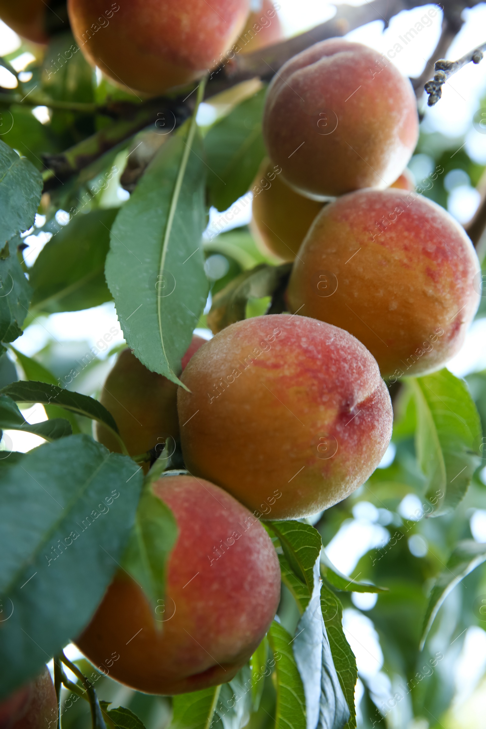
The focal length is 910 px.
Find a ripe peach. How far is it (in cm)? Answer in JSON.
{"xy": [194, 598], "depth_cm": 26.3}
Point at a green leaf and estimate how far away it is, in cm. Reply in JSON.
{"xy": [162, 254], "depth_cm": 34.2}
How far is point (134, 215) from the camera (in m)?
0.353
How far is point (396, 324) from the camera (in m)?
0.325
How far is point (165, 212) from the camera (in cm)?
36.4
